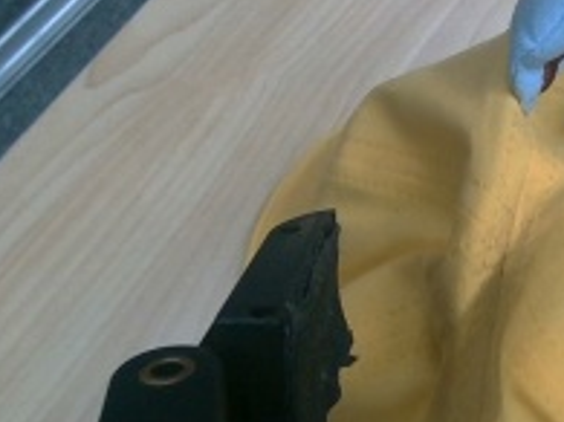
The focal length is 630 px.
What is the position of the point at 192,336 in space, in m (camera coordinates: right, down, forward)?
(-0.035, 0.052, 0.266)

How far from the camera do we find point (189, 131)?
295 millimetres

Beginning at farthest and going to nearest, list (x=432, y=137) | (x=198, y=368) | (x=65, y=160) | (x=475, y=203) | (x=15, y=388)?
(x=65, y=160) → (x=15, y=388) → (x=432, y=137) → (x=475, y=203) → (x=198, y=368)

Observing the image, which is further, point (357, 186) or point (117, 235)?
point (117, 235)

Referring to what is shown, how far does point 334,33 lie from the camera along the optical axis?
0.290 m

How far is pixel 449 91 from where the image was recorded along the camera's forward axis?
15.7 centimetres

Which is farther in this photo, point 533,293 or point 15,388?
point 15,388

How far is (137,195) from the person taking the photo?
0.957ft

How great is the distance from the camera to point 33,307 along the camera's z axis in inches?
11.34

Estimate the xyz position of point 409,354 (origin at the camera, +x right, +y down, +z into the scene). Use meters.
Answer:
(0.031, 0.035, 0.148)

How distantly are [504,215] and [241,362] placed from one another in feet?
0.283

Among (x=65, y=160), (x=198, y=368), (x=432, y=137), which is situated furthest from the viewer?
(x=65, y=160)

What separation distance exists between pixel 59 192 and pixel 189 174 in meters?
0.059

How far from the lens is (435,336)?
146 millimetres

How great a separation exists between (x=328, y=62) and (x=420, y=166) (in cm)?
13.3

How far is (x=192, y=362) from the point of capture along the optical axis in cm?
7.5

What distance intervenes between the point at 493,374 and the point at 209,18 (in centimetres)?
22.8

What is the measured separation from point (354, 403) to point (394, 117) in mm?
78

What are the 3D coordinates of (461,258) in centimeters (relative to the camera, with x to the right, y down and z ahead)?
(4.1, 1.1, 13.9)

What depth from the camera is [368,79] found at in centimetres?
27.9

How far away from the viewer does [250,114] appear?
289 millimetres

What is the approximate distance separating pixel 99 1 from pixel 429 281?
107.9cm
